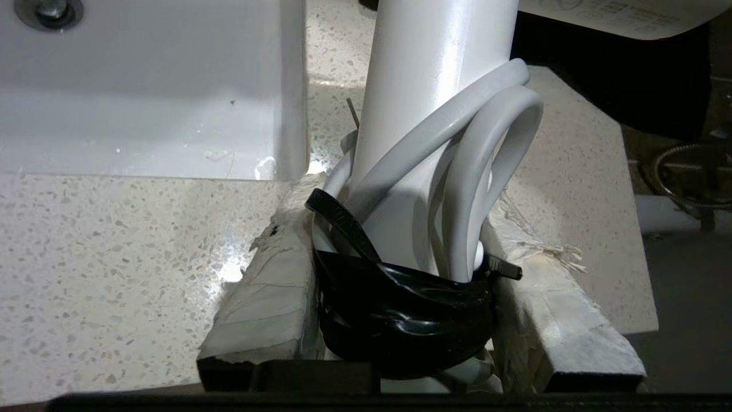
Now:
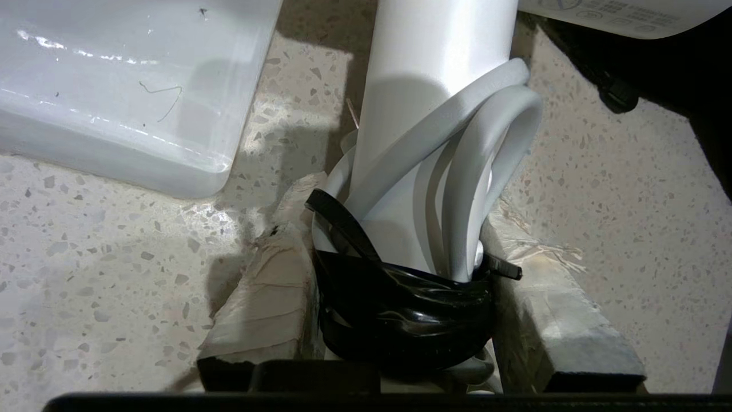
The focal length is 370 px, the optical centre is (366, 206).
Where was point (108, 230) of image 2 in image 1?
[261, 201]
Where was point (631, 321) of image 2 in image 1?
[565, 191]
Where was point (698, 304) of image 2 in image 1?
[604, 171]
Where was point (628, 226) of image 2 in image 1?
[538, 136]
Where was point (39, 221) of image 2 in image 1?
[229, 203]
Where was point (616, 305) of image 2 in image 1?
[551, 184]
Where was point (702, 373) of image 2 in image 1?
[625, 213]
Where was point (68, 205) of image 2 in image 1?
[239, 193]
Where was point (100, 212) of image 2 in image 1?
[255, 193]
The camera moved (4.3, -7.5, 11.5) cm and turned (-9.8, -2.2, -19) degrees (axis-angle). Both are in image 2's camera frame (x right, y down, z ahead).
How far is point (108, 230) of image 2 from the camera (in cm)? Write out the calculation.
In image 1: (261, 201)
Lens distortion: small
Corrected for the turn = (261, 201) rotated by (9.8, 2.2, 19) degrees = (292, 106)
Disparity in x = 292 - 108 = 184 px
Pixels from centre = 292 - 366 = -74 px
Depth = (focal length * move right - pixels from centre * move ahead) / disparity = (370 * 4.3 - (-74) * 11.5) / 184 = (1591 - (-851)) / 184 = 2442 / 184 = 13.3 cm
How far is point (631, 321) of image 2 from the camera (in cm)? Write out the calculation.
In image 1: (565, 191)
Lens distortion: small
Corrected for the turn = (565, 191) rotated by (9.8, 2.2, 19) degrees = (589, 197)
Disparity in y = 197 - 321 = -124 px
Pixels from centre = 197 - 206 = -9 px
Depth = (focal length * move down - pixels from centre * move ahead) / disparity = (370 * (-7.5) - (-9) * 11.5) / (-124) = (-2775 - (-103.5)) / (-124) = -2671.5 / (-124) = 21.5 cm
